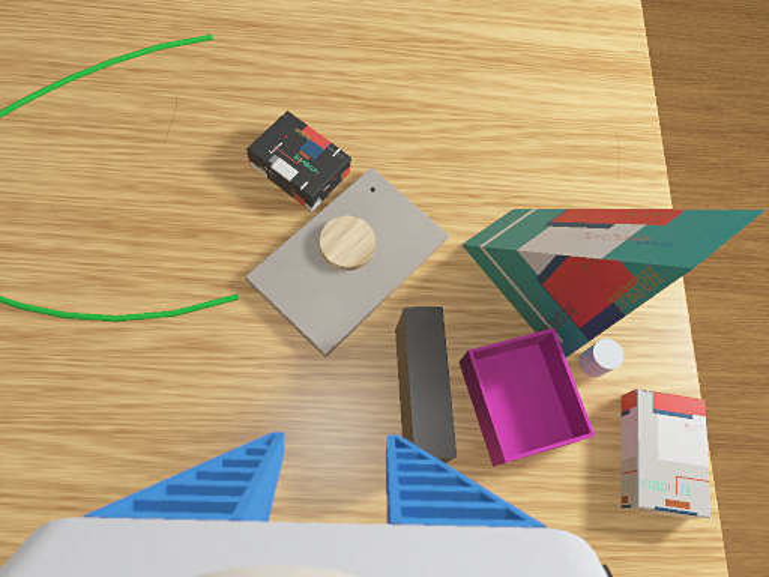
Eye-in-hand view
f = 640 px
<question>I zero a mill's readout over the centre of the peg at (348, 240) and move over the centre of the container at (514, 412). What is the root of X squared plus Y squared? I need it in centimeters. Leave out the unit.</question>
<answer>16.0</answer>
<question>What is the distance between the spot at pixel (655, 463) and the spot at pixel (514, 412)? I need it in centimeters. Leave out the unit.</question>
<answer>9.2</answer>
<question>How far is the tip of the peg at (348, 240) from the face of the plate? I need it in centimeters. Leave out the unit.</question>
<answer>0.8</answer>
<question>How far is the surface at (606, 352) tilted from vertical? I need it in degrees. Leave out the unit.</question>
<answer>90</answer>
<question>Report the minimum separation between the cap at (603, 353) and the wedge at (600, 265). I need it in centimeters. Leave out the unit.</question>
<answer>0.4</answer>
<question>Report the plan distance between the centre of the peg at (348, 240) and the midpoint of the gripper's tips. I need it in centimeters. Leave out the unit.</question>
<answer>16.9</answer>
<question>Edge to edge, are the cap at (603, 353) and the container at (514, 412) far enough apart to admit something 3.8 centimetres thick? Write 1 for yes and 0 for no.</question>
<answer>0</answer>
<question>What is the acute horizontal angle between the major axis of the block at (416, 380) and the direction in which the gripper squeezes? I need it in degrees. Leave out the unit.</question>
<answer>85</answer>
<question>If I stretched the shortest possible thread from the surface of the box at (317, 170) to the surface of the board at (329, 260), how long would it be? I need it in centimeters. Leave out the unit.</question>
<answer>0.7</answer>
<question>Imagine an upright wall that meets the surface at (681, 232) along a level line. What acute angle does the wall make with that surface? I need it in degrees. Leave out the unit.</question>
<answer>33</answer>
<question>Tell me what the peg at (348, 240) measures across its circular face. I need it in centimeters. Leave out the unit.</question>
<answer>3.9</answer>
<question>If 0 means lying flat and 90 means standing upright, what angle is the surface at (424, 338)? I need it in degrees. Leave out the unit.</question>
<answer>0</answer>
